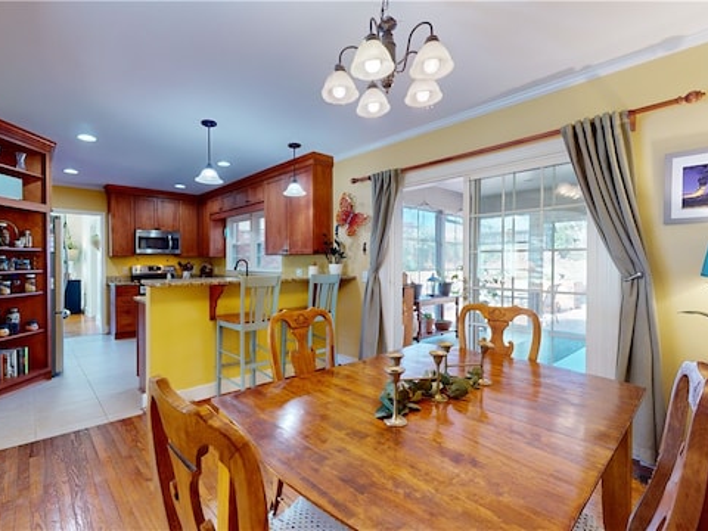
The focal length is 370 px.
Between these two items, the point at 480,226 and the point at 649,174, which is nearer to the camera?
the point at 649,174

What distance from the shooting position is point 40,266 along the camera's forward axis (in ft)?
11.6

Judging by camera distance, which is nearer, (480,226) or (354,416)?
(354,416)

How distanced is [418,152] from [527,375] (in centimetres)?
241

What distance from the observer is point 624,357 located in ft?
7.82

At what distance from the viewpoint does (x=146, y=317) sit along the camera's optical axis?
283cm

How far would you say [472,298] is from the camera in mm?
3311

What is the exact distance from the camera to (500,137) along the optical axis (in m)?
3.01

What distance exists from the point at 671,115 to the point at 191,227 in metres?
6.24

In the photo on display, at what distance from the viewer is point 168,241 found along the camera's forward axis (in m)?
6.02

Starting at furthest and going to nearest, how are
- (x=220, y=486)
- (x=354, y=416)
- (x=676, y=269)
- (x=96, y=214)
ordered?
1. (x=96, y=214)
2. (x=676, y=269)
3. (x=354, y=416)
4. (x=220, y=486)

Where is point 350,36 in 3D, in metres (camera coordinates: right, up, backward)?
(-0.04, 1.25, -2.03)

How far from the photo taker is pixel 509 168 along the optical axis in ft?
9.89

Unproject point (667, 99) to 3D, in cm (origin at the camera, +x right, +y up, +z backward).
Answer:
(176, 95, -235)

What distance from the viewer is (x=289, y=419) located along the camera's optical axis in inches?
44.6

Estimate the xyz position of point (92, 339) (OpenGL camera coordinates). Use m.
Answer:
(-4.05, -1.15, -5.25)

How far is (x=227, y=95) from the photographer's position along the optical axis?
104 inches

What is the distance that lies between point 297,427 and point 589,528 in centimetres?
92

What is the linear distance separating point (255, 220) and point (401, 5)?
164 inches

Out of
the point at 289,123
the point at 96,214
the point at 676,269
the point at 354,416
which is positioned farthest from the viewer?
the point at 96,214

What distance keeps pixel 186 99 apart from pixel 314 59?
1115 millimetres

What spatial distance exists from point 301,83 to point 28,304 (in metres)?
3.56

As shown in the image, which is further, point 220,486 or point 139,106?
point 139,106
